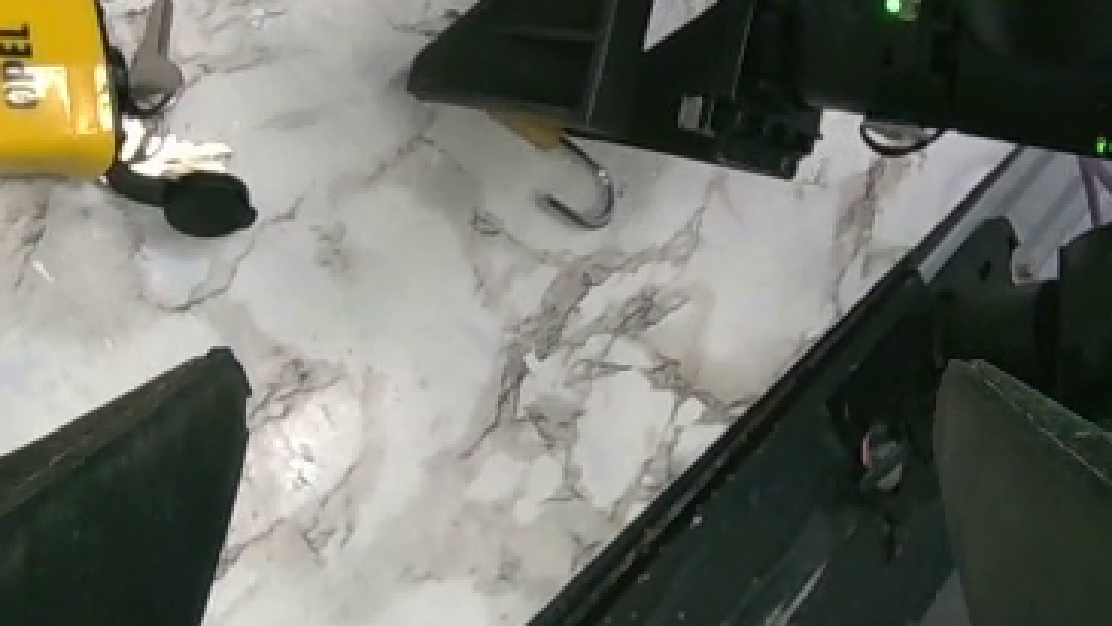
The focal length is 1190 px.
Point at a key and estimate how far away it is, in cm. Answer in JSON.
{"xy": [156, 80], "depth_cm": 33.8}
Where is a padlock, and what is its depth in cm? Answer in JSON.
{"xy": [28, 65], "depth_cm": 29.0}
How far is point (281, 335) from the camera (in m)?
0.355
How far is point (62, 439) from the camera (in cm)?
11.4
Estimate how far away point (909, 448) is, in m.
0.559
